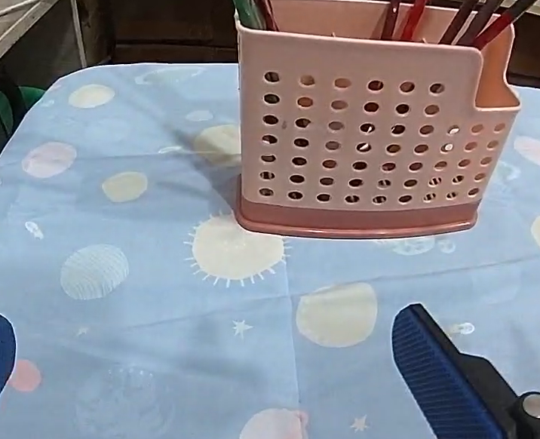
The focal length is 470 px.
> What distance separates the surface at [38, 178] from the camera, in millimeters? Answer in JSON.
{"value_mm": 342}
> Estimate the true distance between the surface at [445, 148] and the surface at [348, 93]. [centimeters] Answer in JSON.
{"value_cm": 8.2}
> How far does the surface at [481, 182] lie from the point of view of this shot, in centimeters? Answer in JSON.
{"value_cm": 30.8}
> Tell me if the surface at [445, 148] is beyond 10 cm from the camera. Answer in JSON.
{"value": true}
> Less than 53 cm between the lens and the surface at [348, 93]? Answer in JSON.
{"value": true}
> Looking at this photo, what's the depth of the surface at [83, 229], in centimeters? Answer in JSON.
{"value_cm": 31.1}
